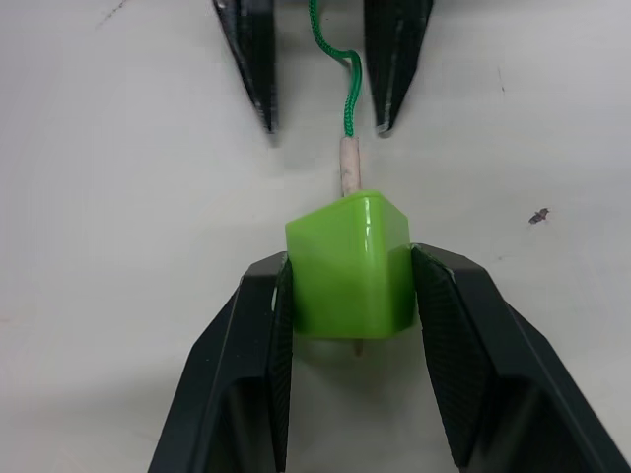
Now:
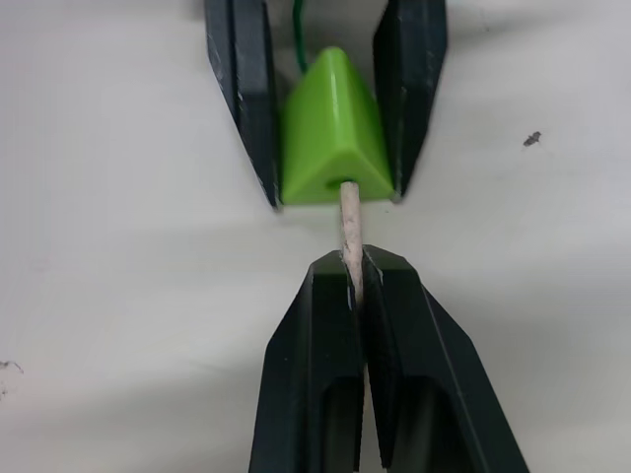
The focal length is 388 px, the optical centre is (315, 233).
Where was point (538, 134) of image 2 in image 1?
[546, 211]
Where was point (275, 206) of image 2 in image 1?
moved
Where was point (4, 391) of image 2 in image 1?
out of view
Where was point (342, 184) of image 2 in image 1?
moved
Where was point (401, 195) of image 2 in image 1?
moved
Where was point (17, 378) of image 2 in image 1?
out of view
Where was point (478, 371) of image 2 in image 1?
on the gripper
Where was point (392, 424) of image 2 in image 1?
on the gripper
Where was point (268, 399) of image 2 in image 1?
on the gripper
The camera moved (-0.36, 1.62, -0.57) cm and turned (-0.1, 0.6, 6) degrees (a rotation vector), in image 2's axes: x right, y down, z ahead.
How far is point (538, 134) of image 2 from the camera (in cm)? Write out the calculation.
In image 1: (546, 211)
Lens distortion: small
Corrected for the turn = (546, 211) rotated by (0.1, -0.6, -6) degrees = (537, 187)
Shift in y = 187 - 134 = 53 px
Pixels from centre = 187 - 233 = -46 px
Depth = (focal length * move down - pixels from centre * move ahead) / shift = (388 * 1.62 - (-46) * (-0.57)) / 53 = (628.56 - 26.22) / 53 = 602.34 / 53 = 11.4 cm
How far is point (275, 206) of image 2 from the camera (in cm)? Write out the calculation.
In image 1: it moved, so can't triangulate
Depth by eye ≈ 10.6 cm
